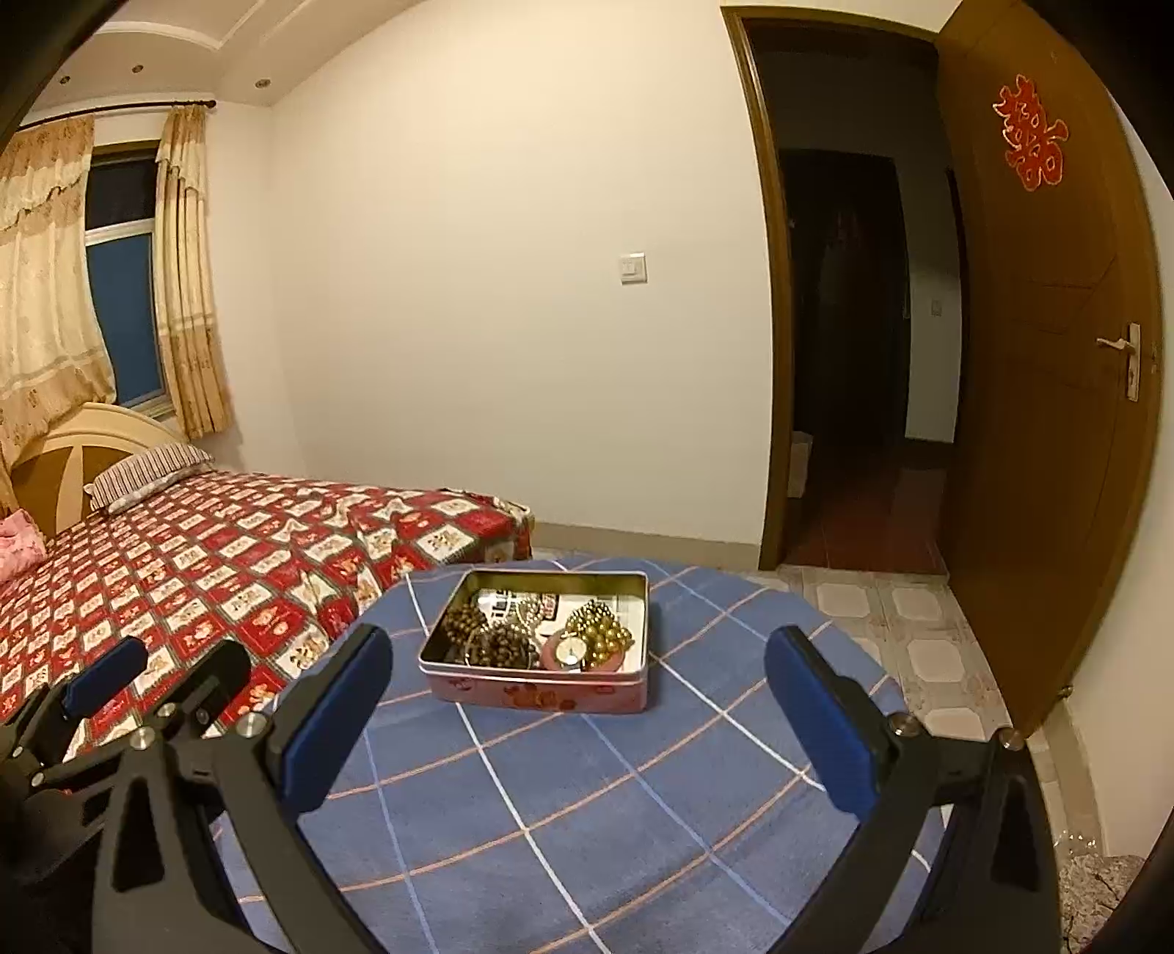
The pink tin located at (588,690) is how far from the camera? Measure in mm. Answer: Close to 336 mm.
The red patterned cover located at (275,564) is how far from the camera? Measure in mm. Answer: Close to 612 mm.
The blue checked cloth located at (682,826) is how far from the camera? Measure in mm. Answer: Close to 236 mm.
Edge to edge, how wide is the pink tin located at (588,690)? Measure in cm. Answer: I'd estimate 20.9 cm.
